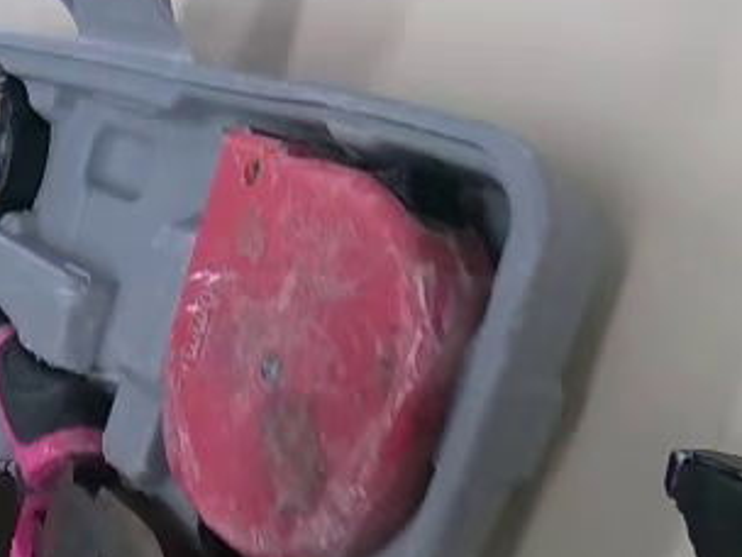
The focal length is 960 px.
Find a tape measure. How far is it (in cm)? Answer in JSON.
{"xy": [308, 367], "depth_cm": 12.9}
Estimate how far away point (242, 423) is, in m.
0.14
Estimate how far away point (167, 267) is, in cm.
17.5
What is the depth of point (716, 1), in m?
0.11
